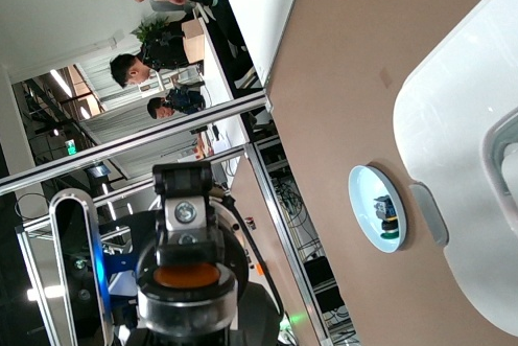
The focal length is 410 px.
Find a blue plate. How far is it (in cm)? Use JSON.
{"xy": [369, 184], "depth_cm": 81.0}
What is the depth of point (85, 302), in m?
0.270
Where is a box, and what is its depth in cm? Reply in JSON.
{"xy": [192, 41], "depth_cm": 217.5}
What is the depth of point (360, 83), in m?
0.730
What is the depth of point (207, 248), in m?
0.151
